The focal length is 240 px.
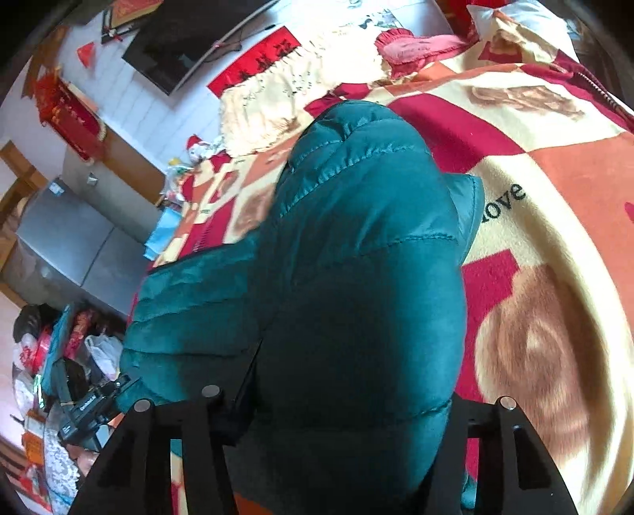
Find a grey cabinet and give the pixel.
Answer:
[67,242]

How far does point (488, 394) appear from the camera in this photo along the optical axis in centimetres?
11.6

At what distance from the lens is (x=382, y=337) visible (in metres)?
0.07

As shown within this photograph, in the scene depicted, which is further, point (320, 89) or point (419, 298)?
point (320, 89)

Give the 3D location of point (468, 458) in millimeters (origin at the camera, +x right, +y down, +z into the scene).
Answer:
(88, 105, 95)

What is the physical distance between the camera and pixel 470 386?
5.00 inches

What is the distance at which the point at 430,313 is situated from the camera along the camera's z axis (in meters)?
0.07

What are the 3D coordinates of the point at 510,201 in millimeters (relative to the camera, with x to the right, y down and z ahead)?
(169, -70, 158)

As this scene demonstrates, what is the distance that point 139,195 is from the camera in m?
1.36

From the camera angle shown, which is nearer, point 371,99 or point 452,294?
point 452,294

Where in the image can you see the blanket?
[555,190]

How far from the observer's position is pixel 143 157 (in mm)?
1110

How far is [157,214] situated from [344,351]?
6.513 feet

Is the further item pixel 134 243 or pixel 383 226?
pixel 134 243

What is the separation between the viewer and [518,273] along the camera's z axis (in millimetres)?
138

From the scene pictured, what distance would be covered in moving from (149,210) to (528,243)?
6.749 ft

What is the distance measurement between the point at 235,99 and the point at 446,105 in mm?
897

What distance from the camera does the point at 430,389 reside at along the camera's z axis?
0.06 meters

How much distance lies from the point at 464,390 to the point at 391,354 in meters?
0.11

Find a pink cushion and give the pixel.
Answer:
[416, 44]
